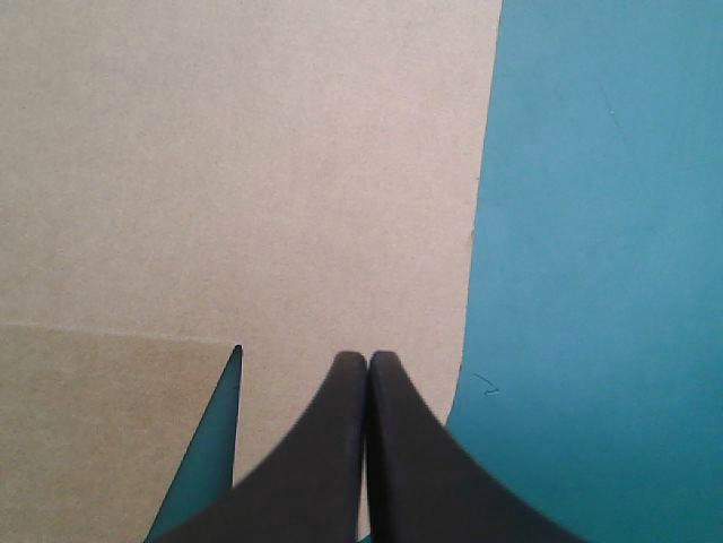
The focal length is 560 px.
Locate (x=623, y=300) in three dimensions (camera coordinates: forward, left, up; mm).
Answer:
(273, -127, -27)

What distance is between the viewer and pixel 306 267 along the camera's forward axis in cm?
25.1

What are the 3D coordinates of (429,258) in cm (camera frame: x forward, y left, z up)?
(26.0, -3.2, -0.6)

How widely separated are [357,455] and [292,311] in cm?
17.2

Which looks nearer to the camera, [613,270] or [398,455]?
[398,455]

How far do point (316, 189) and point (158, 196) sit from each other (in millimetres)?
68

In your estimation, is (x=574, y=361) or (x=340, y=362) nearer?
(x=340, y=362)

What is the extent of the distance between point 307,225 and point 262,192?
2.5cm

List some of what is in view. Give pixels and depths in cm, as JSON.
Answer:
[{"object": "brown board", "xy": [227, 169], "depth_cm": 24.7}]

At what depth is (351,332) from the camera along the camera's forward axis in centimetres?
25.4

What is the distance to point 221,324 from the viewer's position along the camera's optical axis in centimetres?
24.6

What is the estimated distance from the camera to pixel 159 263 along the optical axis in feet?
0.791

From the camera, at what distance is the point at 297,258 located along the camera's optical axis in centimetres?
25.1

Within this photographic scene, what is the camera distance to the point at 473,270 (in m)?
0.262

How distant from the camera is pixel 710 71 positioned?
0.280 m

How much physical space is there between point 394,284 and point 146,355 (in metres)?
0.111

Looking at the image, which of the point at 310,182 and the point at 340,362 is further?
the point at 310,182

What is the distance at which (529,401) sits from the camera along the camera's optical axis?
0.265 meters
